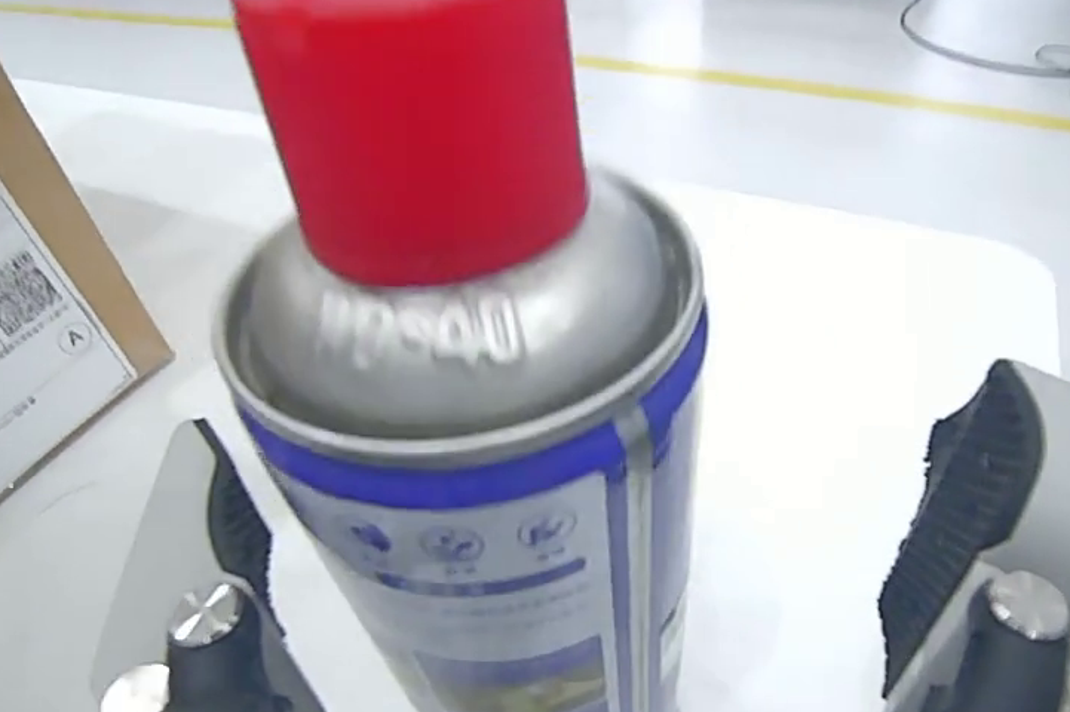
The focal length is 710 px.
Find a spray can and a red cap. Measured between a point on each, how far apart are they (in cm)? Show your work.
Spray can: at (462, 358), depth: about 7.4 cm
Red cap: at (410, 48), depth: about 6.1 cm
Offset across the image: about 2.7 cm
Depth offset = 7.4 - 6.1 = 1.3 cm
Distance = sqrt(offset across the image^2 + depth offset^2) = sqrt(2.7^2 + 1.3^2) = 3.0 cm
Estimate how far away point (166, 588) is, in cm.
8.6
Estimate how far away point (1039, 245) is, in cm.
144.2
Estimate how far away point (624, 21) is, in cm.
258.5
